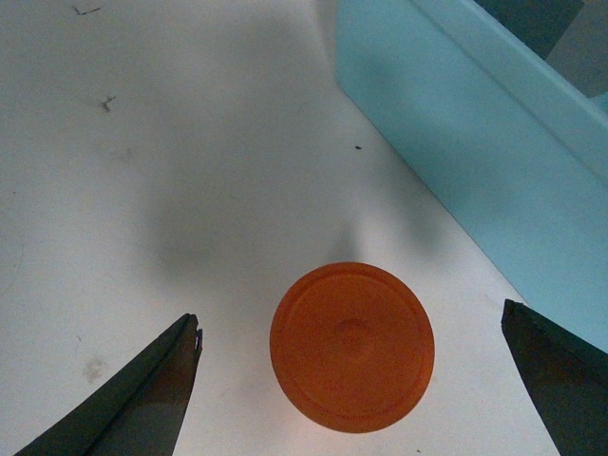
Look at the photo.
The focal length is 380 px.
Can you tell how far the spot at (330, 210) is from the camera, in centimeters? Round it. 21 centimetres.
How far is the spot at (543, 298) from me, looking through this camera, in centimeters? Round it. 18 centimetres.
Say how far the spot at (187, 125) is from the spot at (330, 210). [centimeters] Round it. 10 centimetres.
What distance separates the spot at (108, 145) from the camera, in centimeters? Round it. 21 centimetres.
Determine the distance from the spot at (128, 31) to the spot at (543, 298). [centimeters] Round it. 29 centimetres.
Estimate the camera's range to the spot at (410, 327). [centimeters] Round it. 10 centimetres.
